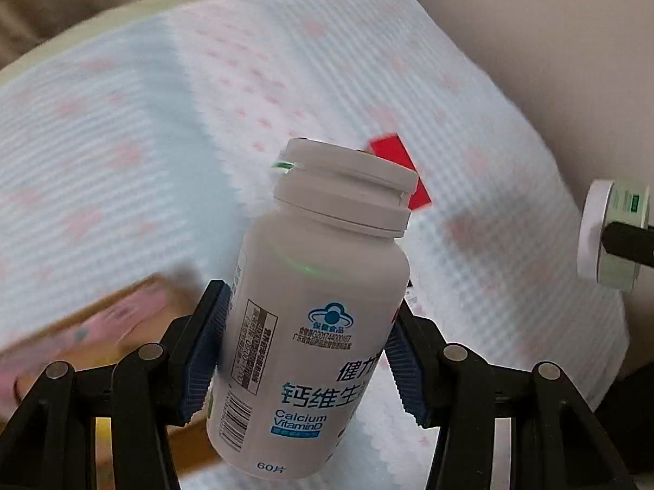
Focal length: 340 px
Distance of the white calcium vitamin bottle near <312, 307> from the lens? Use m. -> 0.079
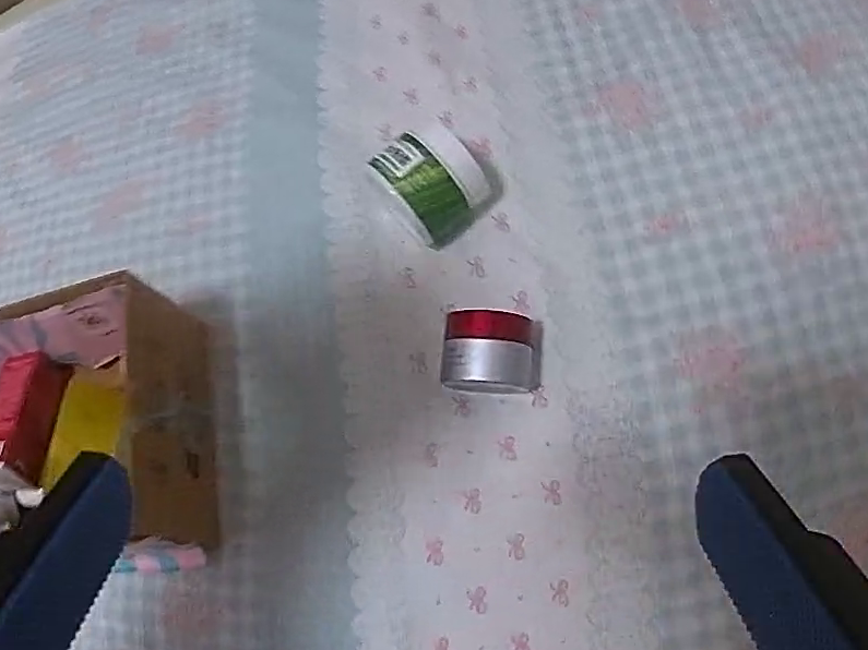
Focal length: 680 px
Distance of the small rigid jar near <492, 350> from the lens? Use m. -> 0.358
